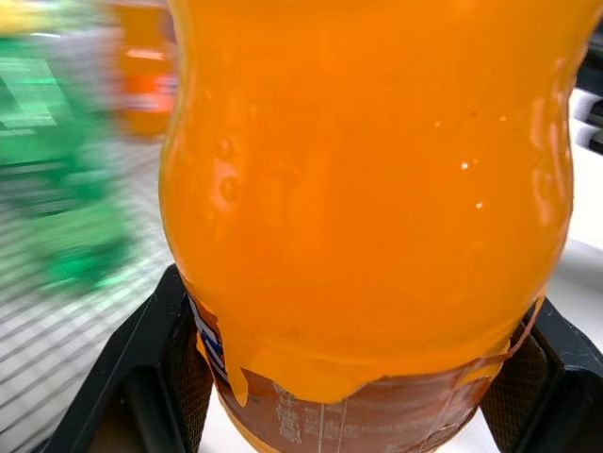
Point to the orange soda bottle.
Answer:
[367, 188]

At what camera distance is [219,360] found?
0.062 meters

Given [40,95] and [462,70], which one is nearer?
[462,70]

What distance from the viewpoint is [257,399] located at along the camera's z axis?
62mm

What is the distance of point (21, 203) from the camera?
174 mm

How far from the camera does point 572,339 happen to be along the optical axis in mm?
62

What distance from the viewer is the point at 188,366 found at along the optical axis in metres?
0.068

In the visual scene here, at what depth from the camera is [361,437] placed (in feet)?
0.201

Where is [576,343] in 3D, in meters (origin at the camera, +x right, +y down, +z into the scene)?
(0.046, 0.019, 0.061)

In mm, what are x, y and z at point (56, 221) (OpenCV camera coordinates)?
(-124, -3, 185)

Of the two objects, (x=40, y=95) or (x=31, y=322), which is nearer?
(x=40, y=95)

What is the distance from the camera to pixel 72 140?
16.9 centimetres

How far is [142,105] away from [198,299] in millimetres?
310

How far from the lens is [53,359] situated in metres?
0.195

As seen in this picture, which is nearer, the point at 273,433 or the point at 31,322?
the point at 273,433

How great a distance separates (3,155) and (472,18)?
0.608ft

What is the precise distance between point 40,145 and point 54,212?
0.121 feet

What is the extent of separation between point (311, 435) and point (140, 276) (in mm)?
207
